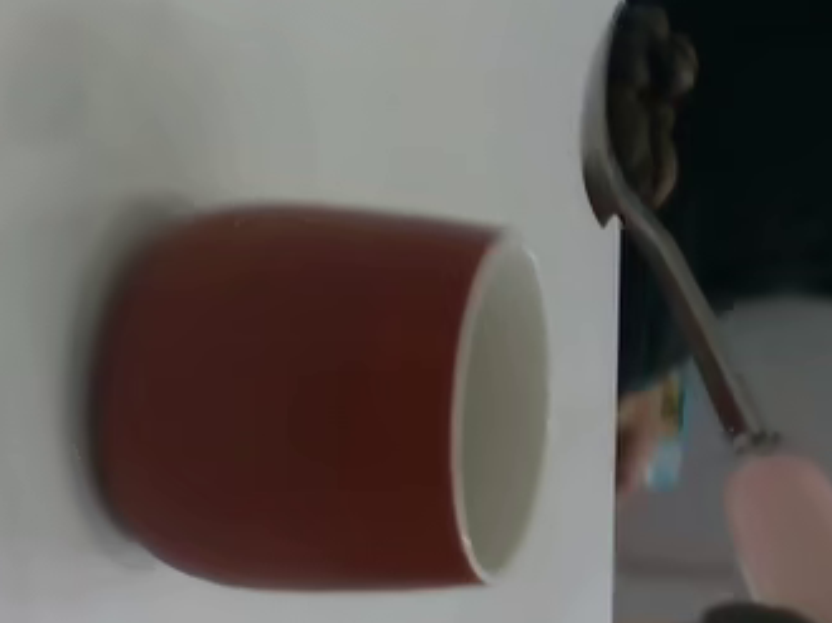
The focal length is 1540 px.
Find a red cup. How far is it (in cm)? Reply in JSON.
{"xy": [318, 382], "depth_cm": 32.1}
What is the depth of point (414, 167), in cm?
56.3
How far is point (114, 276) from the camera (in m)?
0.366
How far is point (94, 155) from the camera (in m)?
0.357
